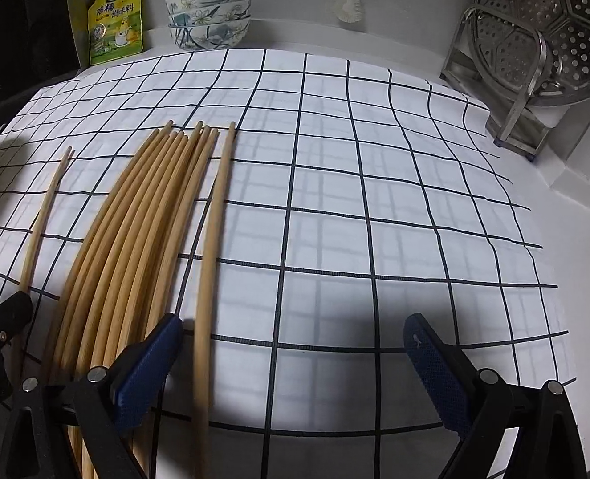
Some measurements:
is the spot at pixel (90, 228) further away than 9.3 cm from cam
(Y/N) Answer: Y
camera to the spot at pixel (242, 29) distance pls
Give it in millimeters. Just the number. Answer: 279
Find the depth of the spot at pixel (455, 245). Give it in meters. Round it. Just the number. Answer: 0.15
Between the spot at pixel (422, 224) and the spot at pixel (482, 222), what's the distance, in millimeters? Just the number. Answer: 58
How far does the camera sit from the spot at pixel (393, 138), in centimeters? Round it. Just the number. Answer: 21
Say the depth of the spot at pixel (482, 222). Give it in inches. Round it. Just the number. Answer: 7
